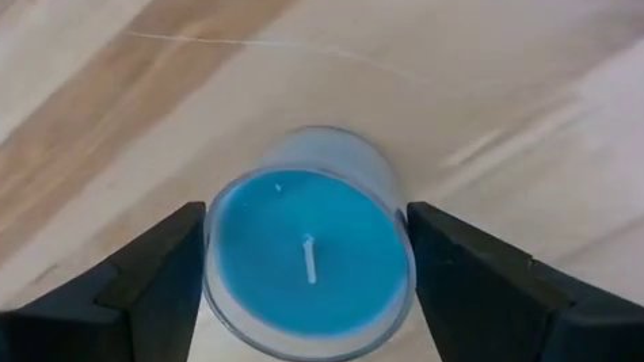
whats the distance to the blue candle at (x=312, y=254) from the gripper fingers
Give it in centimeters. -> about 1.1 cm
